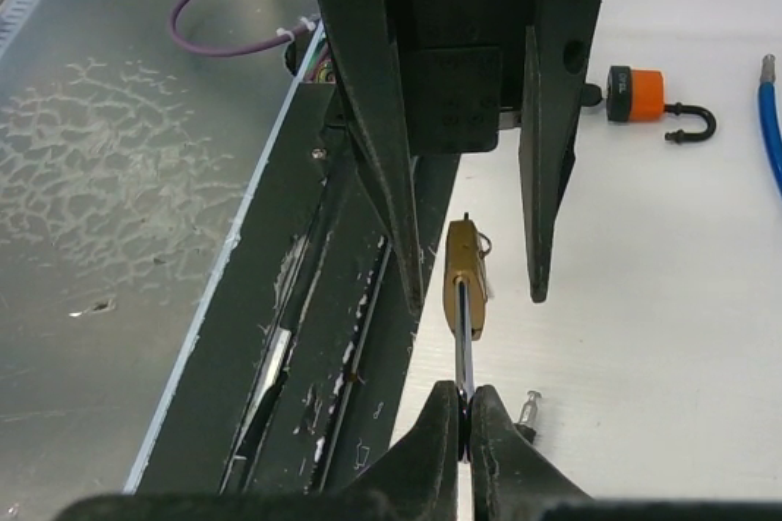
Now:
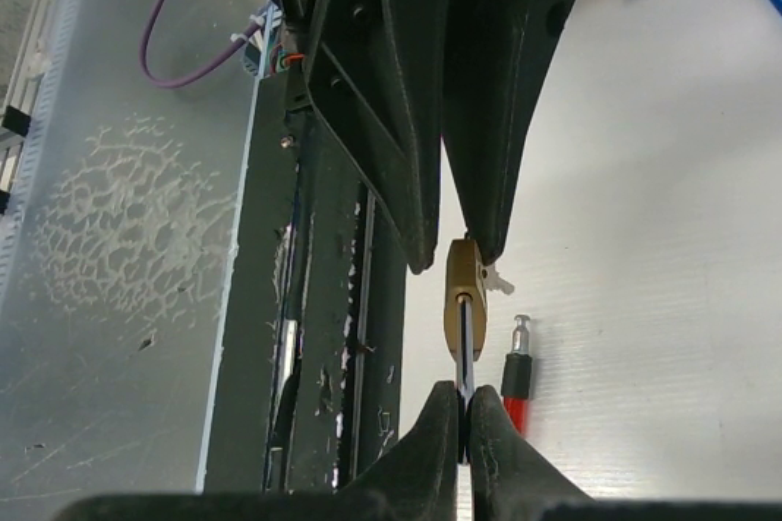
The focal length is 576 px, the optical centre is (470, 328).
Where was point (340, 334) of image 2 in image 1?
[338, 359]
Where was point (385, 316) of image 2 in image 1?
[385, 353]
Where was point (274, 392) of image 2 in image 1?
[250, 398]
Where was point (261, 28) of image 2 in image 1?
[310, 33]
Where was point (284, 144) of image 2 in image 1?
[315, 154]
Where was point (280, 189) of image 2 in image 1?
[300, 196]
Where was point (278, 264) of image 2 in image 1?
[284, 270]
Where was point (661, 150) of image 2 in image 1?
[676, 281]
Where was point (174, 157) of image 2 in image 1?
[180, 122]
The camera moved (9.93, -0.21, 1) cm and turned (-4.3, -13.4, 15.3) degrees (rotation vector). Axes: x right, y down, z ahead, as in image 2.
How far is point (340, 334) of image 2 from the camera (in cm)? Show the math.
In image 1: (338, 359)
Lens distortion: small
Corrected for the turn = (338, 359) rotated by (4.3, 13.4, -15.3) degrees = (480, 331)
Shift in x = 480 - 340 = 140 px
Pixels from centre = 480 - 470 = 10 px
Depth = (focal length * move right - pixels from centre * move ahead) / shift = (576 * 9.93 - 10 * 1) / 140 = (5719.68 - 10) / 140 = 5709.68 / 140 = 40.8 cm
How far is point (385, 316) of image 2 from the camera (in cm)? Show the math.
In image 1: (385, 353)
Lens distortion: small
Corrected for the turn = (385, 353) rotated by (4.3, 13.4, -15.3) degrees = (523, 314)
Shift in x = 523 - 385 = 138 px
Pixels from centre = 523 - 470 = 53 px
Depth = (focal length * move right - pixels from centre * move ahead) / shift = (576 * 9.93 - 53 * 1) / 138 = (5719.68 - 53) / 138 = 5666.68 / 138 = 41.1 cm
